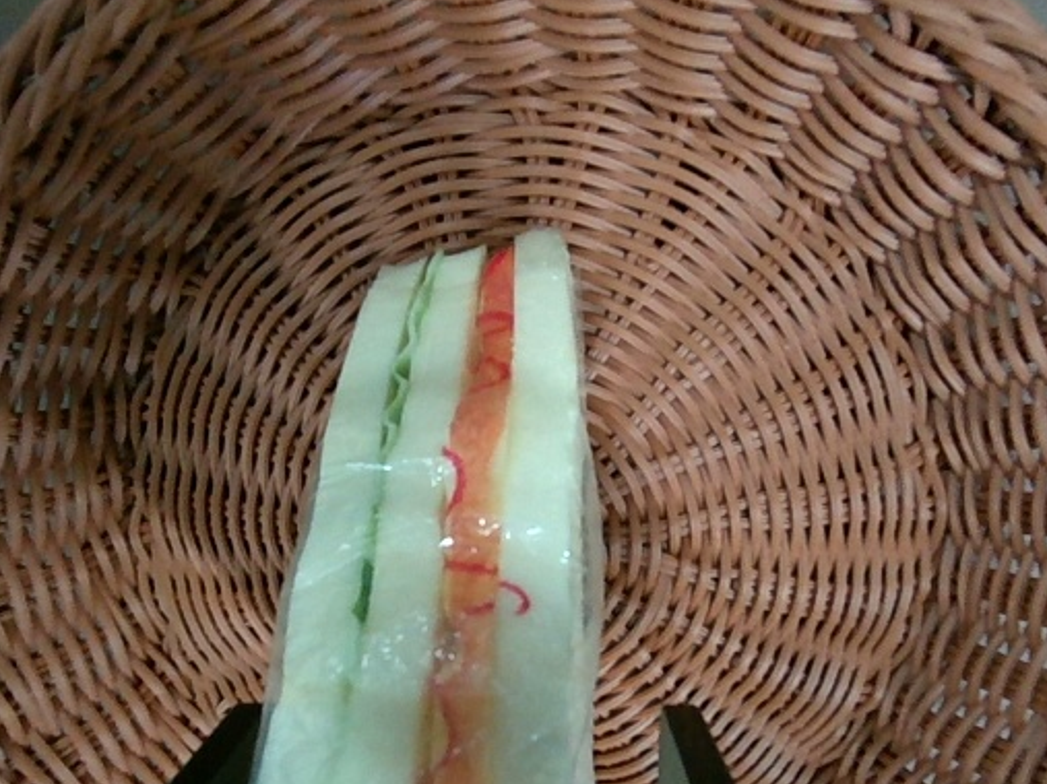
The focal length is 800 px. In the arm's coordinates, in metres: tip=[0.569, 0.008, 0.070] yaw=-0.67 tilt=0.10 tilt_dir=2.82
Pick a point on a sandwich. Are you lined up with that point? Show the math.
Sandwich: at (434, 648)
Where the gripper would land: (472, 729)
Gap right in the image ≈ 0.000 m
Gap up in the image ≈ 0.032 m
Image right, in the arm's axes = (cos(yaw), sin(yaw)) = (cos(-0.67), sin(-0.67)) = (0.784, -0.621)
Image up, in the arm's axes = (-sin(yaw), cos(yaw)) = (0.621, 0.784)
Move = gap right · image right + gap up · image up = 0.000 · (0.784, -0.621) + 0.032 · (0.621, 0.784) = (0.020, 0.025) m
Goal = tip + move = (0.569, 0.008) + (0.020, 0.025) = (0.589, 0.033) m
Length of the move = √(0.020² + 0.025²) = 0.032 m
Lined up (within 0.02 m)? 0.032 ≥ 0.02, so no
